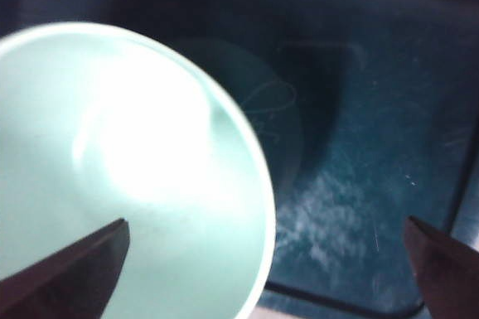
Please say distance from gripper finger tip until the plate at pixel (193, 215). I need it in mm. The distance from the fingertips to the plate at pixel (193, 215) is 62 millimeters.
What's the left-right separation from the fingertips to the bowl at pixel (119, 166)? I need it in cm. Seen from the wrist camera, the bowl at pixel (119, 166) is offset from the fingertips by 7.0 centimeters to the left.
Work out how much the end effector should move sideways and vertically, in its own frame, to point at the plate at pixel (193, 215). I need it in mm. To line the gripper up with the plate at pixel (193, 215) in its own frame, it should move 35 millimeters to the left and 24 millimeters down.
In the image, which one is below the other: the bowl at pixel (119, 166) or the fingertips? In the image, the fingertips are below the bowl at pixel (119, 166).
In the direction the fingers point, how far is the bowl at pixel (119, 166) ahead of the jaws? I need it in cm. The bowl at pixel (119, 166) lies ahead of the gripper tips, along the gripper axis, by 5.6 centimeters.
